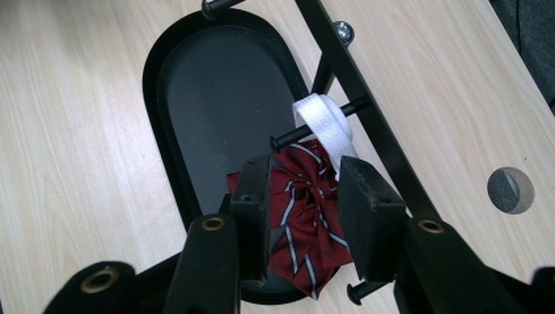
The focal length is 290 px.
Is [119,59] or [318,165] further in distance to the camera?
[119,59]

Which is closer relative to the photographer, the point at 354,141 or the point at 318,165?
the point at 318,165

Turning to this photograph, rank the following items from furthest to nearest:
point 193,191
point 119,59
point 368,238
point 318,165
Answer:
point 119,59
point 193,191
point 318,165
point 368,238

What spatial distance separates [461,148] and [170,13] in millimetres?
359

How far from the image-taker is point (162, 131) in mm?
303

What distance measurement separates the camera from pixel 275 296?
0.27 m

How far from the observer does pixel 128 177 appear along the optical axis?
0.978 feet

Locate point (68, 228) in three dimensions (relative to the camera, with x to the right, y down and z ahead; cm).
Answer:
(-21.4, 7.4, 29.0)

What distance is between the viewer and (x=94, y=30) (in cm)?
32.4

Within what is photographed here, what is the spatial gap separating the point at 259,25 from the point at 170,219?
0.23 metres

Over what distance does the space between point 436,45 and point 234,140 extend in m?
0.25

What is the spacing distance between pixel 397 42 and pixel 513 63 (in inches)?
5.25

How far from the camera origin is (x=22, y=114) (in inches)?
12.12

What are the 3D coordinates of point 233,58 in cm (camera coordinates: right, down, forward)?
(-4.8, -11.0, 31.6)

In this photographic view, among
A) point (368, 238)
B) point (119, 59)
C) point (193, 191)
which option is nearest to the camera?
point (368, 238)

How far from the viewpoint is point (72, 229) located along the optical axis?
11.39 inches

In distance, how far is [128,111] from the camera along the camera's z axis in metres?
0.31

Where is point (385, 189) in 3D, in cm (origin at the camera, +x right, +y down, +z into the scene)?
(2.8, 0.8, 7.4)

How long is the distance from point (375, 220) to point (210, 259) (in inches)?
1.54

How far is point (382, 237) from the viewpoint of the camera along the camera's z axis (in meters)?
0.07

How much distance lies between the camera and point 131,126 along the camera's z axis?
1.006 feet

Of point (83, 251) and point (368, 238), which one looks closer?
point (368, 238)

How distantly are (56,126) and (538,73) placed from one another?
154.6cm
